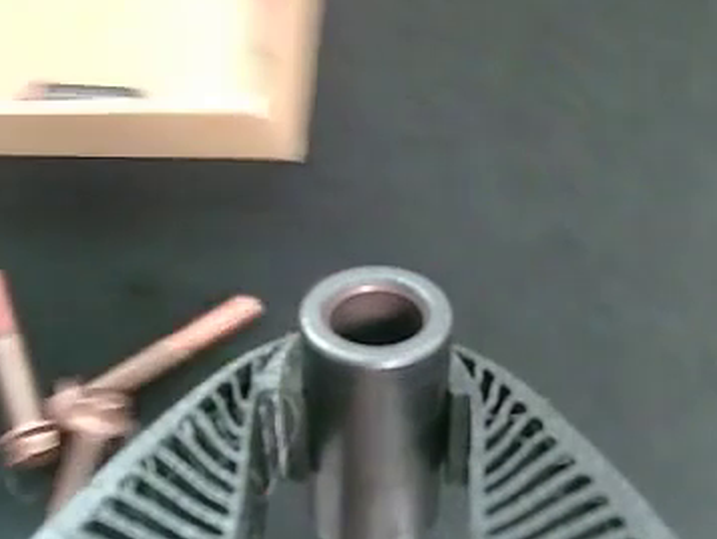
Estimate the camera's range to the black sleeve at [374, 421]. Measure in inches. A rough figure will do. 5 inches
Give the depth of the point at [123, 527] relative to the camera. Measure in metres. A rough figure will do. 0.09 metres
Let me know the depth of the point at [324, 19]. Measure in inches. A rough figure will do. 14 inches
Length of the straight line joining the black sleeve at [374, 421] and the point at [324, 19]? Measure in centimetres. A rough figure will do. 27 centimetres
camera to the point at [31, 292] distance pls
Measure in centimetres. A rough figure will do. 34 centimetres
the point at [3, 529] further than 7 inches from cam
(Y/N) Y
